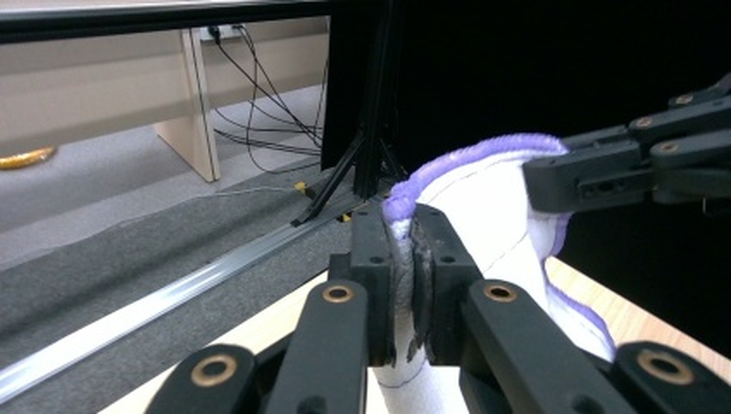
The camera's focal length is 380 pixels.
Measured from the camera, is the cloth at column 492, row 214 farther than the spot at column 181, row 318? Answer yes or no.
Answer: no
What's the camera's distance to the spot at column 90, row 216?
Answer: 53.4 inches
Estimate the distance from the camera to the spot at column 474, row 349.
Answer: 2.7 inches
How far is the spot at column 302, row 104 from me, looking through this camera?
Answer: 87.9 inches
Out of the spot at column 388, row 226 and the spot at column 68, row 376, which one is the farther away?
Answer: the spot at column 68, row 376
